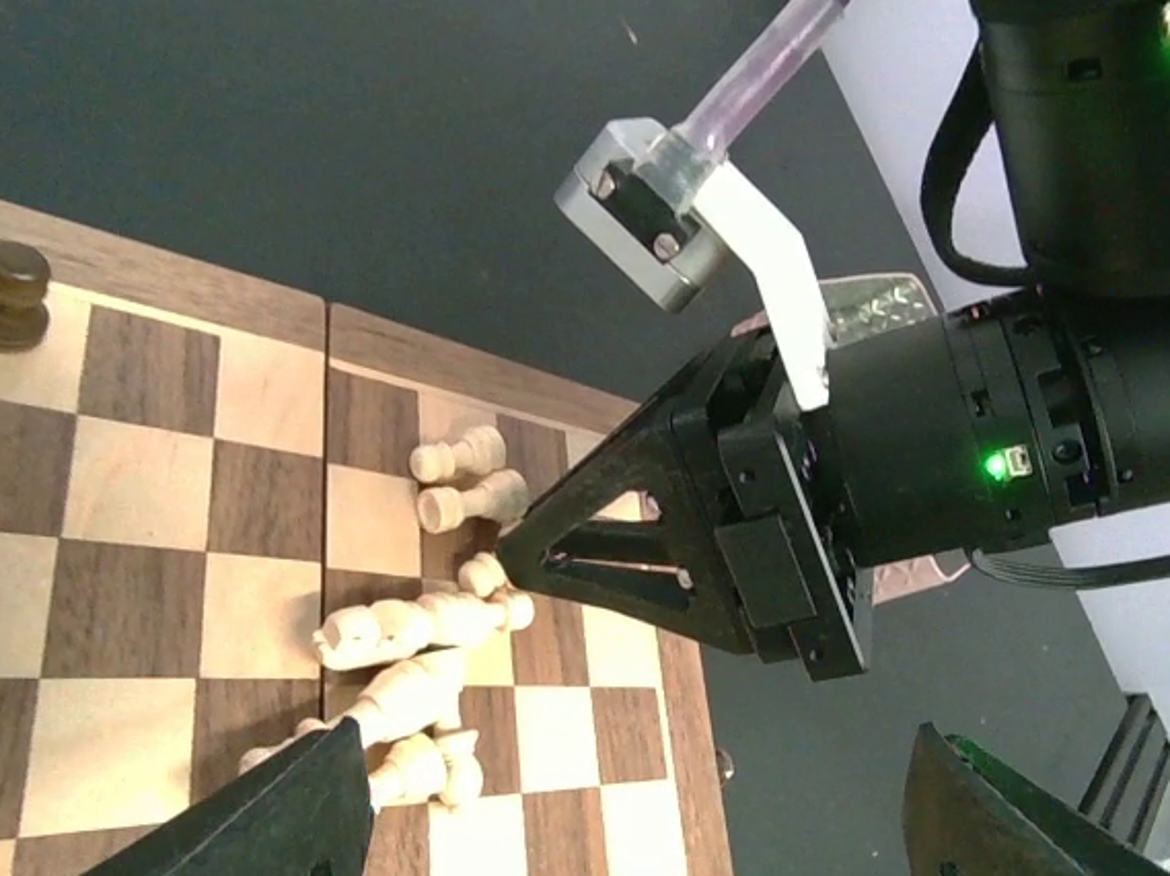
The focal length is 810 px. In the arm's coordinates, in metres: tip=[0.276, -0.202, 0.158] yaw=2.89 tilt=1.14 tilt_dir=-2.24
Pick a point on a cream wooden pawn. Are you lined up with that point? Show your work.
Cream wooden pawn: at (478, 453)
Going straight down, the gripper lands at: (260, 862)
Offset right in the image: about 0.036 m
Offset up in the image: about 0.122 m
Image right, in the arm's axes = (cos(yaw), sin(yaw)) = (cos(2.89), sin(2.89)) = (-0.969, 0.249)
Image up, in the arm's axes = (-sin(yaw), cos(yaw)) = (-0.249, -0.969)
Move = offset right * image right + offset up * image up = 0.036 * (-0.969, 0.249) + 0.122 * (-0.249, -0.969) = (-0.065, -0.109) m
New position = tip + move = (0.276, -0.202) + (-0.065, -0.109) = (0.211, -0.311) m
Distance to move = sqrt((-0.065)^2 + (-0.109)^2) = 0.127 m
Lined up (within 0.02 m)? 0.127 >= 0.02, so no
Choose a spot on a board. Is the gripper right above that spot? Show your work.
Board: at (194, 488)
Going straight down, the gripper lands at: (260, 862)
Offset right in the image: about -0.037 m
Offset up in the image: about 0.081 m
Image right, in the arm's axes = (cos(yaw), sin(yaw)) = (cos(2.89), sin(2.89)) = (-0.969, 0.249)
Image up, in the arm's axes = (-sin(yaw), cos(yaw)) = (-0.249, -0.969)
Move = offset right * image right + offset up * image up = -0.037 * (-0.969, 0.249) + 0.081 * (-0.249, -0.969) = (0.016, -0.088) m
New position = tip + move = (0.276, -0.202) + (0.016, -0.088) = (0.292, -0.290) m
Distance to move = sqrt(0.016^2 + (-0.088)^2) = 0.089 m
Lined up (within 0.02 m)? 0.089 >= 0.02, so no
